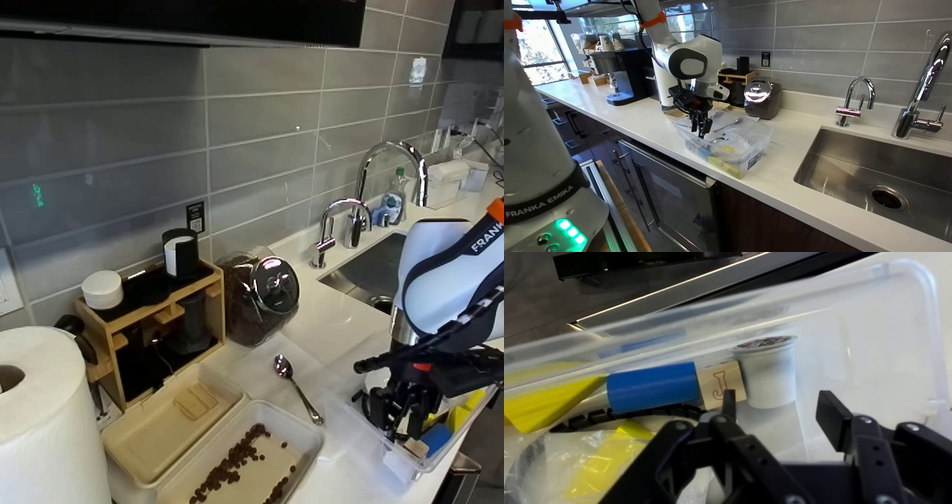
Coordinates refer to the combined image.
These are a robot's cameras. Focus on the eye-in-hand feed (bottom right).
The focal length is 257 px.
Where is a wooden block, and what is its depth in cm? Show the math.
Position in the image: (710, 375)
Opposite edges: (700, 390), (742, 379)
Apparent size = sqrt((742 - 700)^2 + (390 - 379)^2) = 43 px
True size: about 3.2 cm
Distance = focal length * true size / apparent size = 257 * 3.2 / 43 = 19.1 cm
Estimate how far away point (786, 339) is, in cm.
20.3
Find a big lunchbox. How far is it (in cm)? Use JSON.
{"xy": [892, 332], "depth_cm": 24.0}
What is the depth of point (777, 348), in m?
0.196
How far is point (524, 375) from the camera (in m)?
0.185
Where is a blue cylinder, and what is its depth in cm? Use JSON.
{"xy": [654, 387], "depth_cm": 18.6}
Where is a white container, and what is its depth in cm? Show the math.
Position in the image: (769, 375)
Opposite edges: (763, 338), (773, 408)
Apparent size = sqrt((773 - 763)^2 + (408 - 338)^2) = 71 px
True size: about 5.7 cm
Distance = focal length * true size / apparent size = 257 * 5.7 / 71 = 20.6 cm
